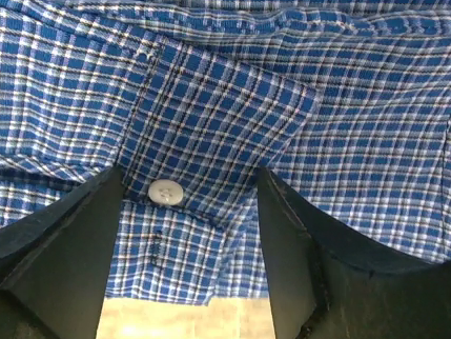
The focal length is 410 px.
how far left or right do the fingers have to go to be in line with the white button
Tell me briefly.

Just about 0.8 cm to the left.

What's the spacing between the jaw tips and the cloth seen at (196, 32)? Tell me briefly.

Close to 5.5 cm.

